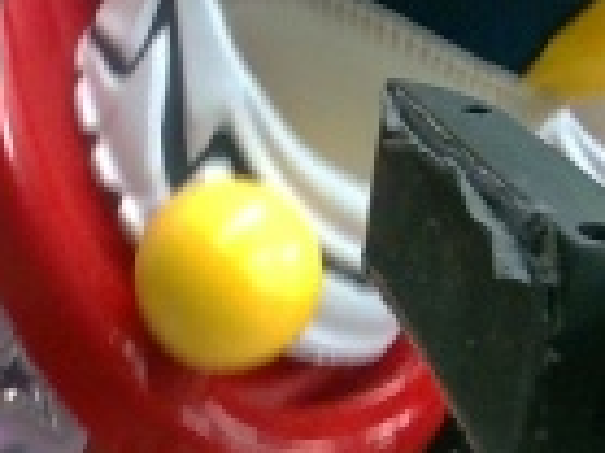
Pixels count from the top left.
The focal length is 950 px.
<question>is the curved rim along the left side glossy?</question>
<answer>Yes, it's shiny.</answer>
<question>Distance of the yellow ball at (228, 276) from the lens in centimeters? Format: JSON</question>
<answer>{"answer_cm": 15.3}</answer>
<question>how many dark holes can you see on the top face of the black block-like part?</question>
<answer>Two holes are visible on it.</answer>
<question>Is the spot at (76, 398) nearer to the camera than the spot at (363, 363), or the other way round? Format: JSON</question>
<answer>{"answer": "spot at (76, 398)"}</answer>
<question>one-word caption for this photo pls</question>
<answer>Ball</answer>
<question>Could you estimate how far the spot at (332, 141) is from the camera in centimeters? Format: JSON</question>
<answer>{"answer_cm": 17.8}</answer>
<question>How far into the scene is the spot at (272, 429), counting from the camera in centimeters? Format: JSON</question>
<answer>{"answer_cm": 17.8}</answer>
